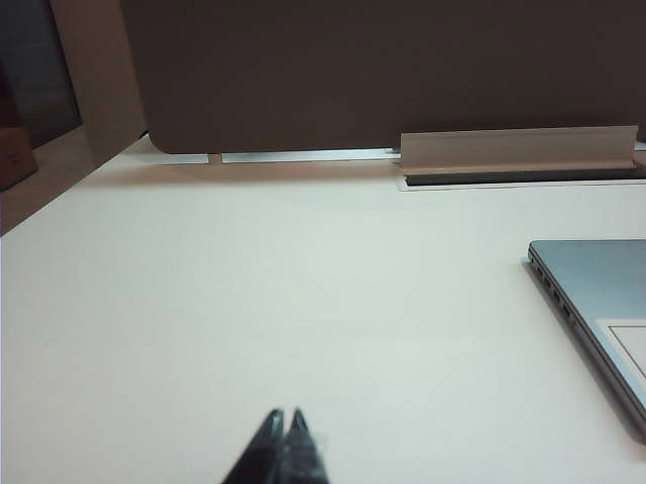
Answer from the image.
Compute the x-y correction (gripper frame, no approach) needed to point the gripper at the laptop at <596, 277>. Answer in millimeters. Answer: The alignment correction needed for the laptop at <596, 277> in gripper coordinates is 236 millimeters to the right and 140 millimeters down.
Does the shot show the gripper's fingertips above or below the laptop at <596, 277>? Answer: In the shot, the gripper's fingertips are below the laptop at <596, 277>.
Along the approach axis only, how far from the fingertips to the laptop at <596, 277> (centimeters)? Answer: Roughly 27.2 centimeters ahead of the tips.
